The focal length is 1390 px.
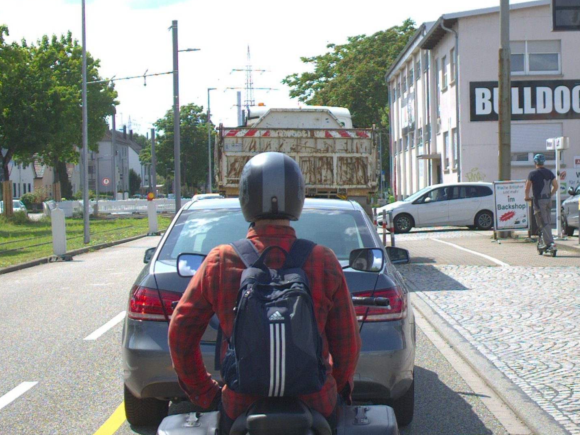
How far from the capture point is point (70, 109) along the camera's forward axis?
7490cm

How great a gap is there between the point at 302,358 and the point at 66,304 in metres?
14.5

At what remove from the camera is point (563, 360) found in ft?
39.7

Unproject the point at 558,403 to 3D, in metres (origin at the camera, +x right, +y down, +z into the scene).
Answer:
(1.89, 1.30, 9.77)

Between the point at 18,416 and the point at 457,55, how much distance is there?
154ft

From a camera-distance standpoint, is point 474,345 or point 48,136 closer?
point 474,345

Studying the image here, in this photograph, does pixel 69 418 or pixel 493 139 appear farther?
pixel 493 139

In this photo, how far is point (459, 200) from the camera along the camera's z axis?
152ft

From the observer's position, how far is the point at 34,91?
72261 mm

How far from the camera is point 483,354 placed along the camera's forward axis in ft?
42.2

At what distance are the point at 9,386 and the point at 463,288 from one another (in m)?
10.7

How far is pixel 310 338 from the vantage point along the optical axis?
181 inches

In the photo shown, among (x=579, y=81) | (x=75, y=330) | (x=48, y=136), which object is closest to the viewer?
(x=75, y=330)

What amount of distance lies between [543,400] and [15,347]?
604cm

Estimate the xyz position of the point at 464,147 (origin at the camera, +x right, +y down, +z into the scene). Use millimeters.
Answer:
(6596, -2630, 52615)

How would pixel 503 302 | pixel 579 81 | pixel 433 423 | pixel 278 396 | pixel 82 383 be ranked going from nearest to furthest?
pixel 278 396
pixel 433 423
pixel 82 383
pixel 503 302
pixel 579 81

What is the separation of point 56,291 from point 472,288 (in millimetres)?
6257

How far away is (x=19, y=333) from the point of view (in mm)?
15126

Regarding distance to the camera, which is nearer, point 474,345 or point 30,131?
point 474,345

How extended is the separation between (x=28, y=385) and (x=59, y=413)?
153cm

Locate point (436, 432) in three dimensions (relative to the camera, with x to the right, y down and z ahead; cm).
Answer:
(94, 137, 891)

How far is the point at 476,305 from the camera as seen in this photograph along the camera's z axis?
1752 centimetres

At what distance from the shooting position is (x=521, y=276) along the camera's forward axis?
22.3 m
